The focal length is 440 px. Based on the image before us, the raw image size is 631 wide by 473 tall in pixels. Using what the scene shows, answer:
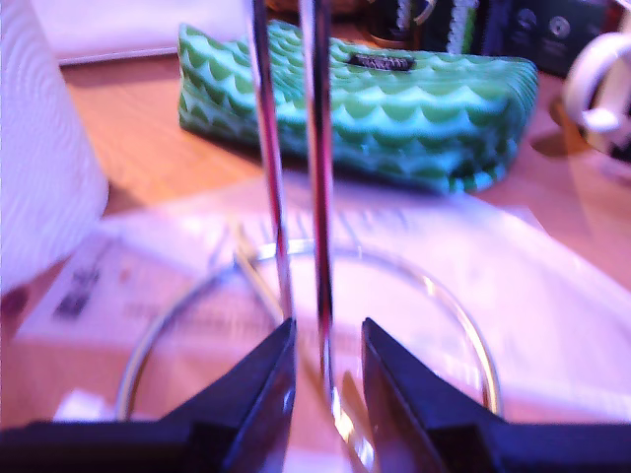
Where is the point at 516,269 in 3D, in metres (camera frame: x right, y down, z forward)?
(0.088, 0.014, 0.204)

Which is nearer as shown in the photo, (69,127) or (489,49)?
(69,127)

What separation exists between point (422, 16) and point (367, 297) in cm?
24.6

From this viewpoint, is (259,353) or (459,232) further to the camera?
(459,232)

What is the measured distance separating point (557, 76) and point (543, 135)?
8.9 cm

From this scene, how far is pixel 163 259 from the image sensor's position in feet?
0.707

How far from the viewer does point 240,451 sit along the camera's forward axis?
0.075 metres

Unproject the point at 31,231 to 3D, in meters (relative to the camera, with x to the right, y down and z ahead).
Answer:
(-0.127, -0.004, 0.195)

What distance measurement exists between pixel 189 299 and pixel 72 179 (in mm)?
81

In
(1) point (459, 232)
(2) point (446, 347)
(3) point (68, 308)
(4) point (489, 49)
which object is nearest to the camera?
(2) point (446, 347)

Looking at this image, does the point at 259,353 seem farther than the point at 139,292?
No

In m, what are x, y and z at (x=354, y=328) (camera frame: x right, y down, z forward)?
(0.013, 0.037, 0.182)

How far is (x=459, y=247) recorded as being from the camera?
215 mm

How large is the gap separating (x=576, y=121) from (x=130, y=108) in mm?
296

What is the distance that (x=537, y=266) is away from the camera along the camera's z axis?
0.205 meters

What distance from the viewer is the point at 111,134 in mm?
304

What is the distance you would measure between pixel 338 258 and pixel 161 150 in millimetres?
150

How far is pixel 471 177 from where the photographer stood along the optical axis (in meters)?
0.241

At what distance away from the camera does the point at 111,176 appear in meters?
0.268

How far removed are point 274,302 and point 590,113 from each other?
0.675 ft

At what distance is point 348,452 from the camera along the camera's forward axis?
147mm

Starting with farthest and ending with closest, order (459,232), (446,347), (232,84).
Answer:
(232,84), (459,232), (446,347)

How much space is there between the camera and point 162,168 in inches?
10.73
